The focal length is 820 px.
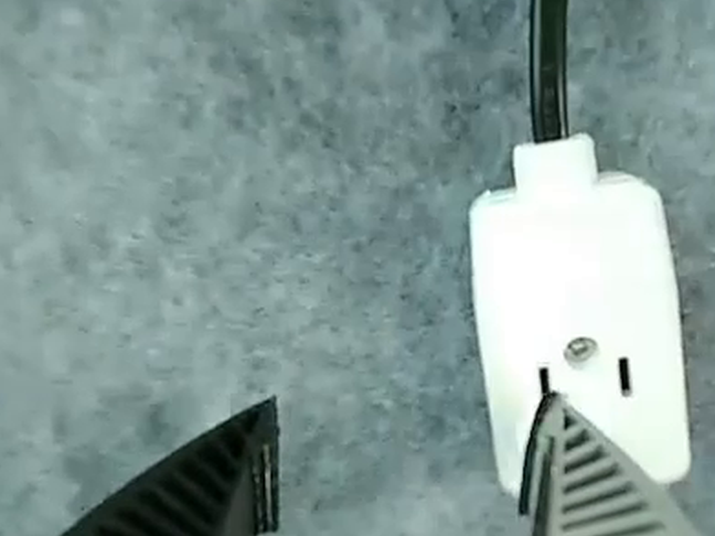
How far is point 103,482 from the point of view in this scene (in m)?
0.165

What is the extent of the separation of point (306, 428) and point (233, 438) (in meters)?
0.038

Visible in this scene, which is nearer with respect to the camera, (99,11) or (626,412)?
(626,412)

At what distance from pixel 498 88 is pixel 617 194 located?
0.028 m

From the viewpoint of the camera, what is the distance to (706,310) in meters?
0.142

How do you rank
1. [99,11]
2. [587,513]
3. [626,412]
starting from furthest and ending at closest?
[99,11] > [626,412] > [587,513]

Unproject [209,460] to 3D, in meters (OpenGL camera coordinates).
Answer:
(-0.021, -0.027, -0.114)

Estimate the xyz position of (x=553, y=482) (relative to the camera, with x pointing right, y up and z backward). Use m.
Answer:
(0.025, -0.027, -0.105)

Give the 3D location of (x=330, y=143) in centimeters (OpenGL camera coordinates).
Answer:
(-0.5, 2.1, -14.4)

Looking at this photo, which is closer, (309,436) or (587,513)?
(587,513)

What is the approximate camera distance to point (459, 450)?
15.3cm

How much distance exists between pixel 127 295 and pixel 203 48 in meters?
0.048

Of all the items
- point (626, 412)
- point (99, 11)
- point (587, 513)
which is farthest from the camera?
point (99, 11)

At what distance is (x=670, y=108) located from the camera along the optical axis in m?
0.135

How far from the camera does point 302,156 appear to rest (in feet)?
0.475

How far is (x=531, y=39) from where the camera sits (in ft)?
0.443

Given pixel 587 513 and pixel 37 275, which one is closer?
pixel 587 513

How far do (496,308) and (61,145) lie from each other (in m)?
0.084

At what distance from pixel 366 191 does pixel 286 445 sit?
0.052 metres

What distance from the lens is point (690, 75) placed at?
134mm

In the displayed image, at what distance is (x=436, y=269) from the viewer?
0.146 m

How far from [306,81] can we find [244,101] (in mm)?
11

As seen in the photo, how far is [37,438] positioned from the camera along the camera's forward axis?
16.5 cm
